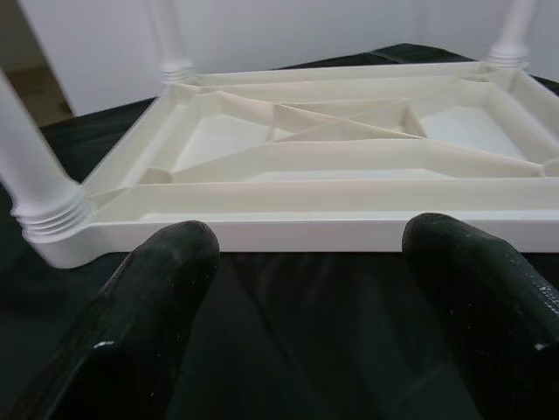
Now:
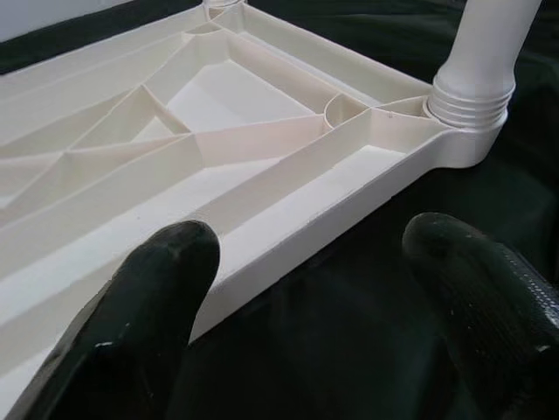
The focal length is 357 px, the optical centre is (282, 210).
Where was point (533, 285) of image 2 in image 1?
on the gripper
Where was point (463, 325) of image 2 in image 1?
on the gripper
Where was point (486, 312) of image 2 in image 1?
on the gripper
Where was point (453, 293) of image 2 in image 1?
on the gripper
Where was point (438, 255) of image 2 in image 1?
on the gripper
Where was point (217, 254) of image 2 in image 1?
on the gripper
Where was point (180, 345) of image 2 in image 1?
on the gripper
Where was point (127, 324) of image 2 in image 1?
on the gripper
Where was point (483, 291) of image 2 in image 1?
on the gripper
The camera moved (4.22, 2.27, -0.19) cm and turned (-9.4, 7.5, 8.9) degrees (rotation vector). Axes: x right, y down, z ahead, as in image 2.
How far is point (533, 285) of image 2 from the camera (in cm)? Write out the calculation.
In image 1: it moves with the camera, so can't triangulate
Estimated depth ≈ 6.1 cm
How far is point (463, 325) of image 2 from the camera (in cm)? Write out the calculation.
In image 1: it moves with the camera, so can't triangulate
Estimated depth ≈ 7.3 cm
